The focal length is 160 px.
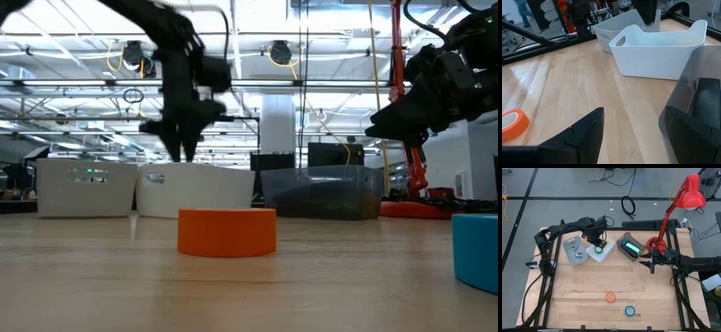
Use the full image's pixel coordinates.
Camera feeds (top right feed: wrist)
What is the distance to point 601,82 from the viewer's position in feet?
1.305

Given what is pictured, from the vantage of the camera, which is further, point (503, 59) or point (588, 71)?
point (503, 59)

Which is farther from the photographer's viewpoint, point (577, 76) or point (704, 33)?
point (577, 76)

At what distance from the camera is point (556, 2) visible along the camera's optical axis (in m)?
2.394

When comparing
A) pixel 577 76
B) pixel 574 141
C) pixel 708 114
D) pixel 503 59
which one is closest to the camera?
pixel 574 141

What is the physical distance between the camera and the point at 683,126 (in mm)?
77

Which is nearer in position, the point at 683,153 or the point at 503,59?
the point at 683,153

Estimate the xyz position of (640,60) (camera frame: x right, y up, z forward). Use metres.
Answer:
(0.061, 0.045, 0.331)

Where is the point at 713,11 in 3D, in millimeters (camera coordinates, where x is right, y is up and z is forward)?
(1885, 1306, 2874)

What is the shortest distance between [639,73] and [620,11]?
6.686 feet

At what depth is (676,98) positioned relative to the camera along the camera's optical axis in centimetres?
19.4

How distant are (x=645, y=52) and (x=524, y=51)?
0.581 m

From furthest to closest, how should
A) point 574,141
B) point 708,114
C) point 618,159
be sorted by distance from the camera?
point 618,159, point 708,114, point 574,141

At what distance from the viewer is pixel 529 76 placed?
523 mm

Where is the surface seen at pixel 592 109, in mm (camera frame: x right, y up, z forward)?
(-39, -56, 325)

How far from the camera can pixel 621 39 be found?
1.319 ft

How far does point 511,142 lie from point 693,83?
0.345 m

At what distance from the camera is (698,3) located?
3.635 metres

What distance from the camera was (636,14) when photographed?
58.7cm

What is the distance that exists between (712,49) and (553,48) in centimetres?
57.9

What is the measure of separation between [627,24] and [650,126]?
17.29 inches

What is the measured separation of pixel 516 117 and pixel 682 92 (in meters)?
0.310

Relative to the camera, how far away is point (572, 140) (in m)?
0.062
